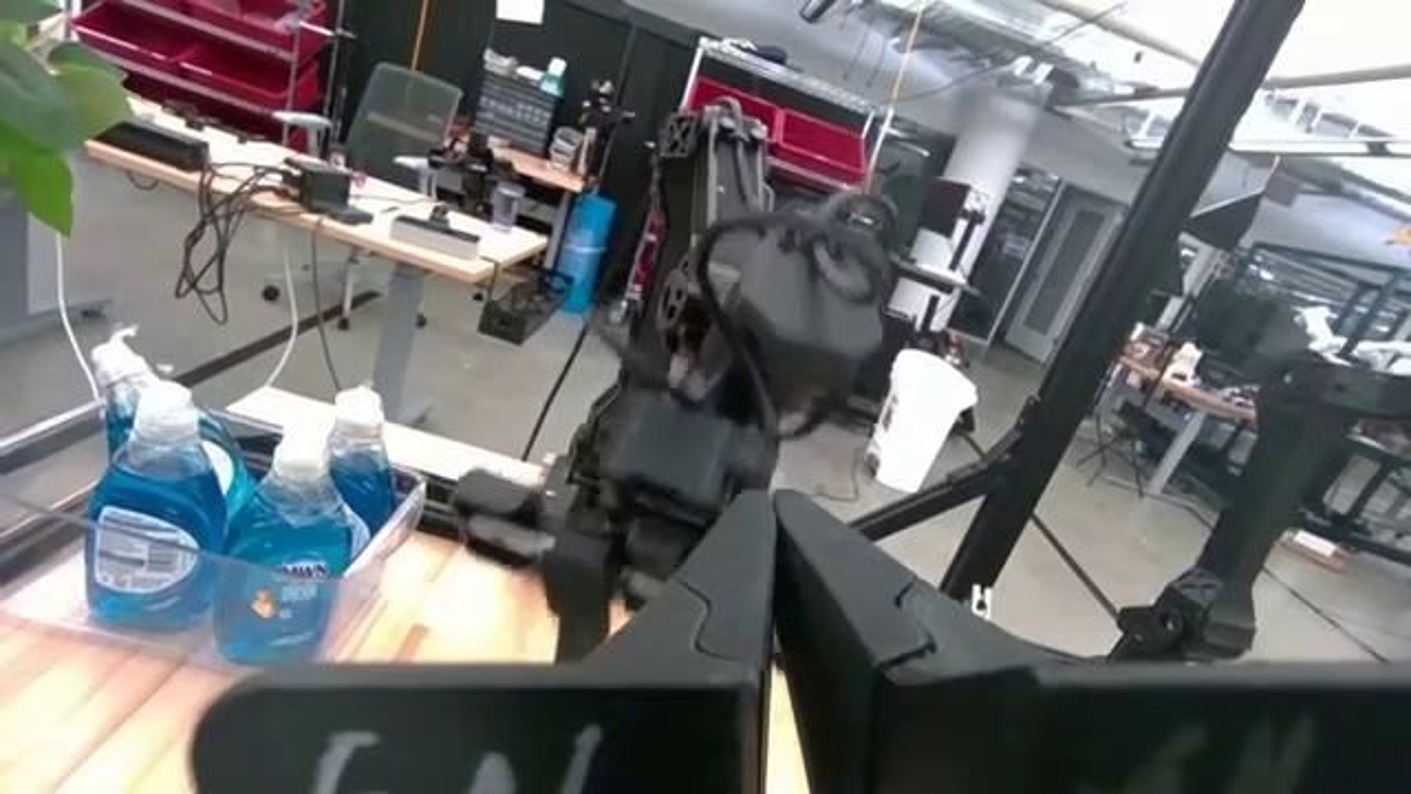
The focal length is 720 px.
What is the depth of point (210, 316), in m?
2.802
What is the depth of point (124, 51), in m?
3.663
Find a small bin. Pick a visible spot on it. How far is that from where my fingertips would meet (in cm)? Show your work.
Where the fingertips would meet: at (777, 528), depth ≈ 11.0 cm
Small bin: at (821, 146), depth ≈ 399.7 cm
Forward = object depth − fingertip depth = 399.7 − 11.0 = 388.7 cm
Right of the fingertips ≈ 60.7 cm
Down from the fingertips ≈ -146.1 cm
Total distance = √(forward² + right² + down²) = √(388.7² + 60.7² + (-146.1)²) = 419.7 cm
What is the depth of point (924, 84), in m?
4.638
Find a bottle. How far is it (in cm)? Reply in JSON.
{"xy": [159, 503], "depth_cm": 43.8}
